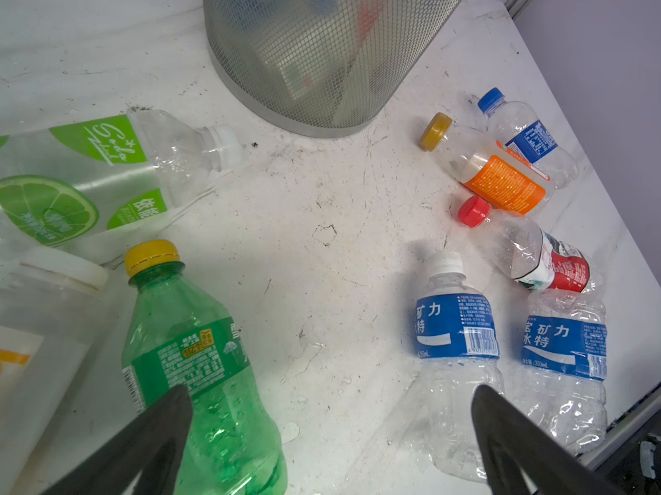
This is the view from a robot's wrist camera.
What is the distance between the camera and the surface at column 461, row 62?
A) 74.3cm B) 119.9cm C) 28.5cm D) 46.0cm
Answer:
D
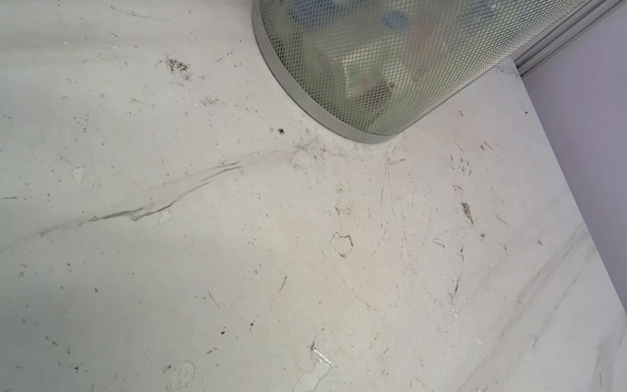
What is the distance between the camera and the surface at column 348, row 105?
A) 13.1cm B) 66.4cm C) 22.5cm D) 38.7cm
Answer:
D
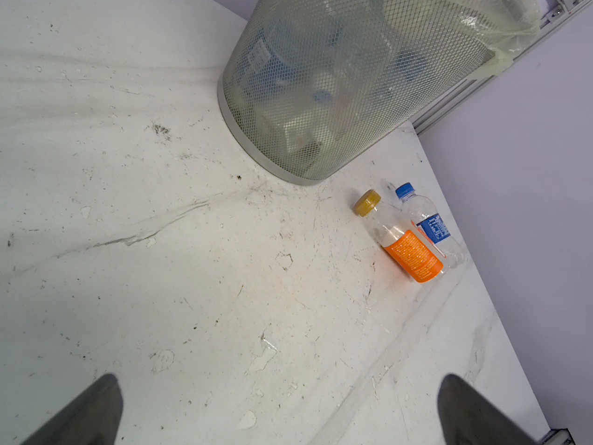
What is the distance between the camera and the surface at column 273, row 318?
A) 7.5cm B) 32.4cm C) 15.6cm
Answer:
B
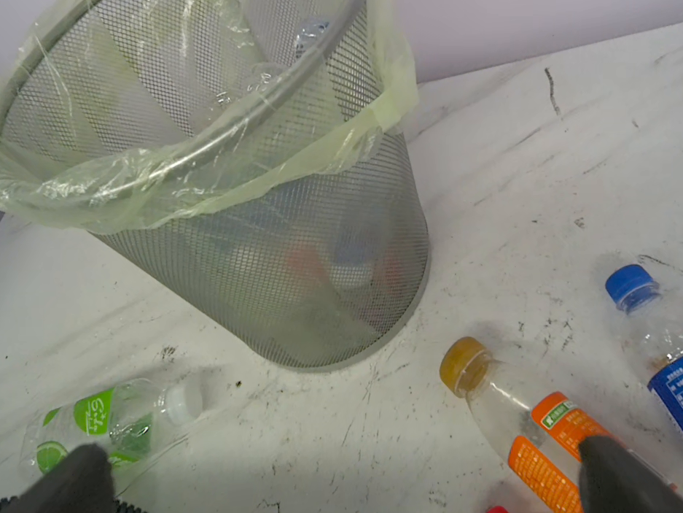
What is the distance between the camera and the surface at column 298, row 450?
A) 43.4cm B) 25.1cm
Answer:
A
